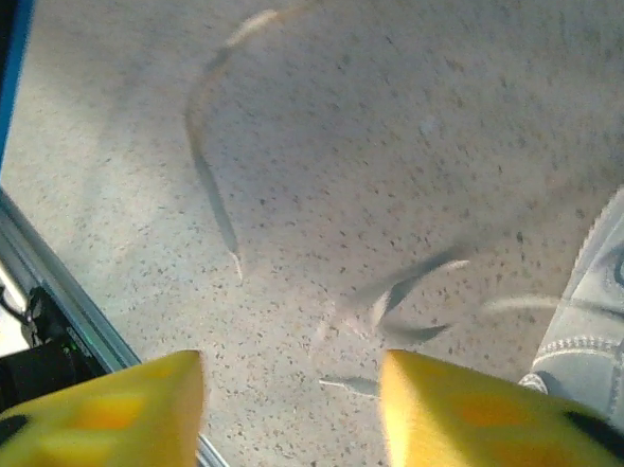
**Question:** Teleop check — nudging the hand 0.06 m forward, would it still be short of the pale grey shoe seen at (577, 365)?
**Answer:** No

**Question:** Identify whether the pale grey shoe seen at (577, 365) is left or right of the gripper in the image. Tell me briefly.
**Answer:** right

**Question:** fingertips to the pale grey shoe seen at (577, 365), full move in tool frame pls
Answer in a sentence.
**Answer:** Go 0.091 m right, 0.028 m down and 0.029 m forward.

